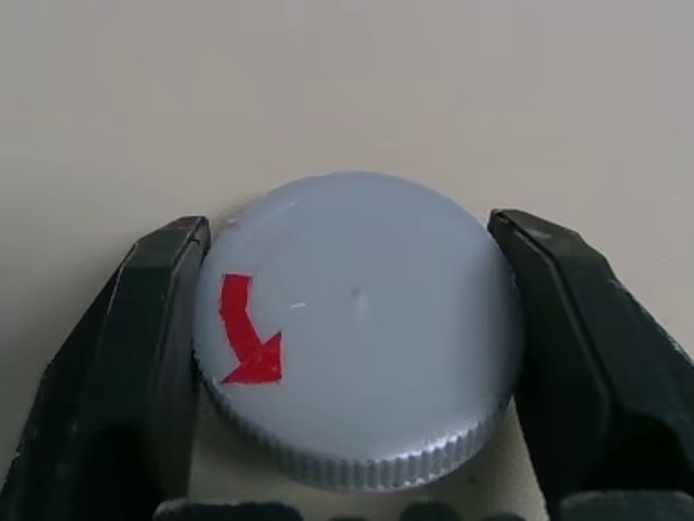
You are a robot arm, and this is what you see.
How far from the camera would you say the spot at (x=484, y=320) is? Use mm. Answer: I'd say 105 mm.
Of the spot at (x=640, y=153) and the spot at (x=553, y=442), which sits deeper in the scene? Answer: the spot at (x=640, y=153)
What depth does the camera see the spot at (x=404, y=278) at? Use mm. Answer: The spot at (x=404, y=278) sits about 106 mm away.
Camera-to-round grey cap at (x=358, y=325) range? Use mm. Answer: Looks like 103 mm.
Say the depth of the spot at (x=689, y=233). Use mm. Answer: It's about 140 mm away.
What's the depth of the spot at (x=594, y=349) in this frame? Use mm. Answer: About 88 mm.
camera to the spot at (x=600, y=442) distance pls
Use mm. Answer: Close to 83 mm.
